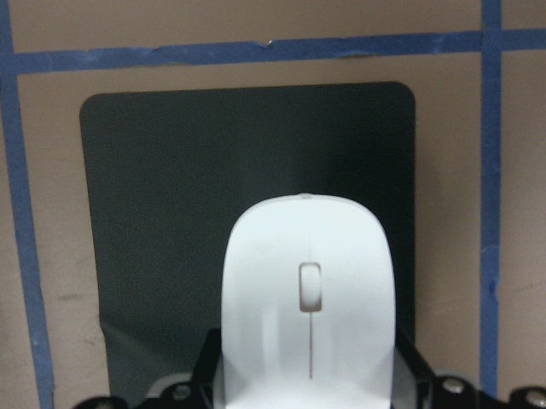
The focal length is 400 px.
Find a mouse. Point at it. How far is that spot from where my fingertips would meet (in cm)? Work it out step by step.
Where the fingertips would meet: at (304, 348), depth ≈ 16.0 cm
Mouse: at (308, 281), depth ≈ 13.1 cm
Ahead = object depth - fingertip depth = 13.1 - 16.0 = -2.9 cm
Right of the fingertips ≈ -0.1 cm
Down from the fingertips ≈ -3.3 cm
Total distance = sqrt(ahead^2 + right^2 + down^2) = sqrt((-2.9)^2 + (-0.1)^2 + (-3.3)^2) = 4.4 cm
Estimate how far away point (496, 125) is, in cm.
18.6
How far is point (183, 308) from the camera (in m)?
0.20
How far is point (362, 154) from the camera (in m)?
0.19
